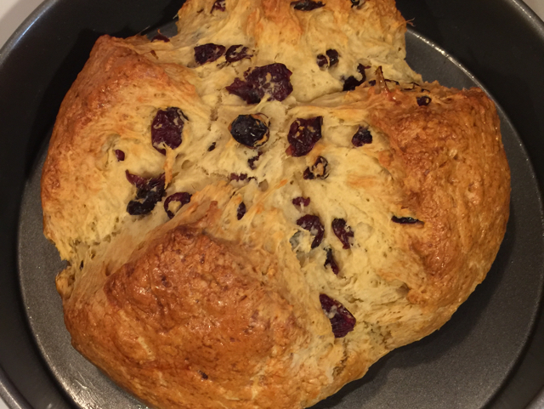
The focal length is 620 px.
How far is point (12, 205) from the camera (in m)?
0.29
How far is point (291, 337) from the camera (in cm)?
22.1
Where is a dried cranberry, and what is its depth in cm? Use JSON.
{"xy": [263, 83], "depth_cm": 24.2}
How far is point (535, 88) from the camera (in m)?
0.29
